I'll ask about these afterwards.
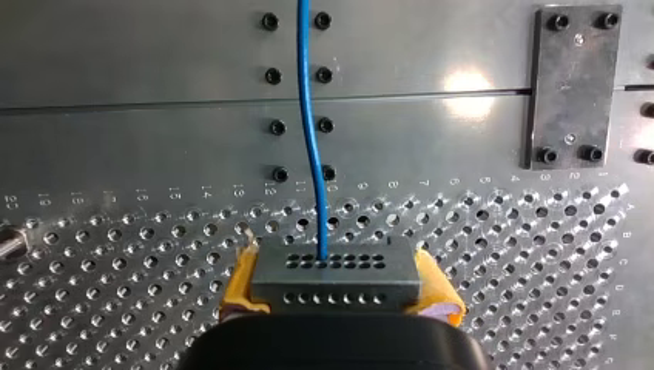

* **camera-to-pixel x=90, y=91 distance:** 0.275 meters
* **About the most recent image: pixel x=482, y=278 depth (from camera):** 0.323 meters
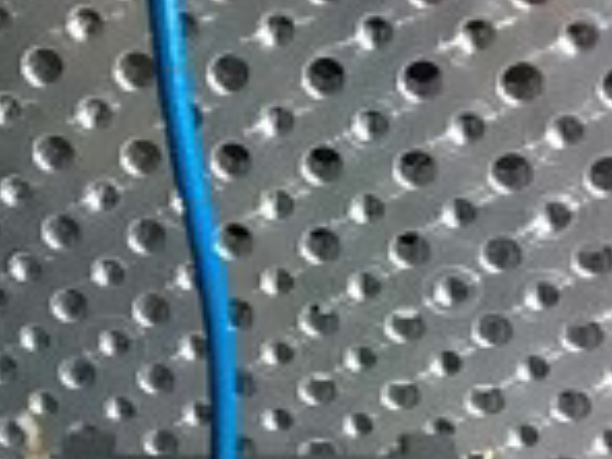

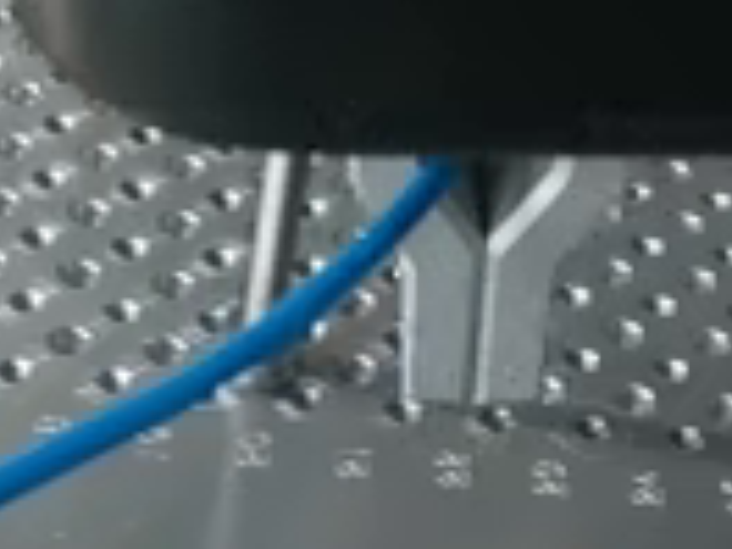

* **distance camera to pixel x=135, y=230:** 0.373 meters
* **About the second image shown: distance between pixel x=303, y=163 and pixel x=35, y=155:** 0.060 meters
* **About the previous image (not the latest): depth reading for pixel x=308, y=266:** 0.285 meters
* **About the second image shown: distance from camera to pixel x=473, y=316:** 0.287 meters
